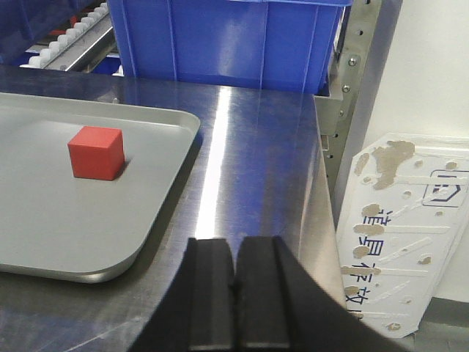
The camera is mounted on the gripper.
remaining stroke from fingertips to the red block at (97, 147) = 19.9 centimetres
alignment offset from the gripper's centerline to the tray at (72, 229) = left: 12.3 centimetres, then down: 7.6 centimetres
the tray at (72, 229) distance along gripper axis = 14.3 centimetres
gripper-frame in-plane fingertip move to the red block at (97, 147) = left: 11.7 centimetres, then down: 2.9 centimetres
